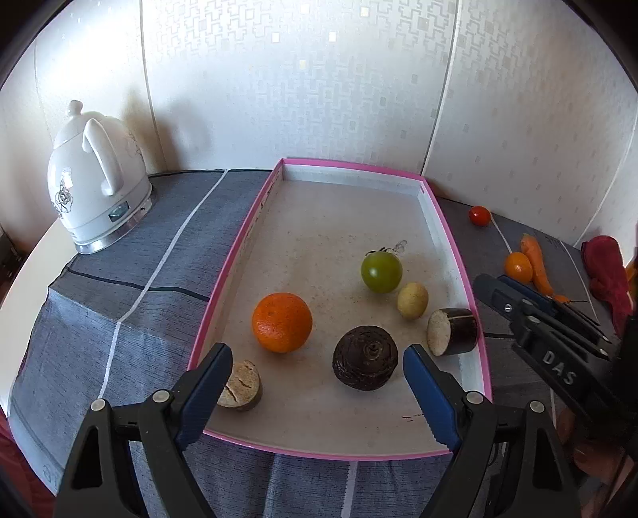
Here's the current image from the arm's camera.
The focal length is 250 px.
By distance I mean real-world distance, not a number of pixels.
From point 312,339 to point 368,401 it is 5.8 cm.
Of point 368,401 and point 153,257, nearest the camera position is point 368,401.
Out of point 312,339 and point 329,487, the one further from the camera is point 312,339.
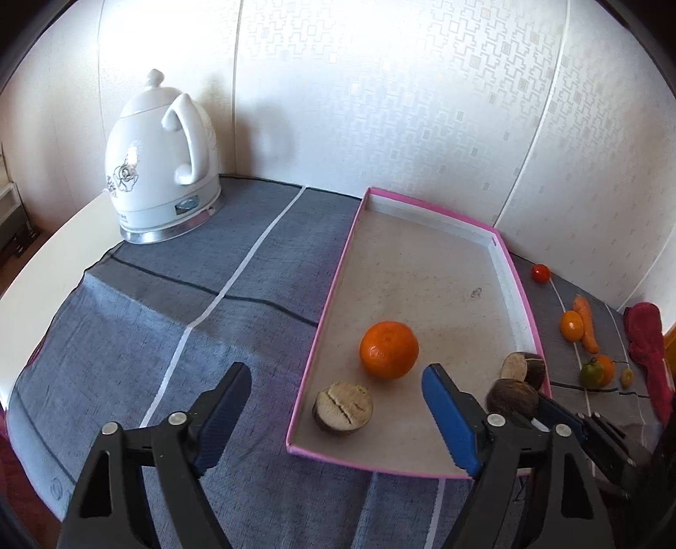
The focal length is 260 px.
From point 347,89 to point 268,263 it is 22.4 cm.
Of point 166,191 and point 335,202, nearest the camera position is point 166,191.
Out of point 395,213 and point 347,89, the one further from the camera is point 395,213.
